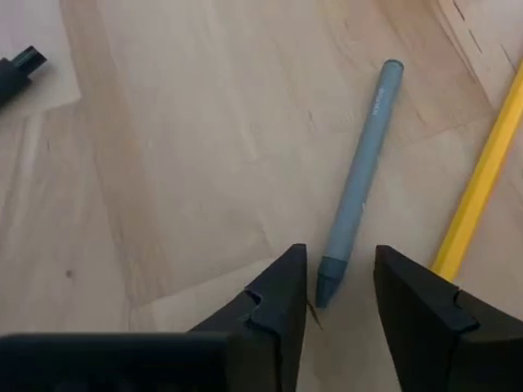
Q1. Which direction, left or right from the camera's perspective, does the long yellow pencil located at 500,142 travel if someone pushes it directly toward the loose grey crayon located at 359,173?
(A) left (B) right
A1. (A) left

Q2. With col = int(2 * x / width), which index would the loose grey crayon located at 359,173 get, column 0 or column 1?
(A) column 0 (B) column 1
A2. (B) column 1

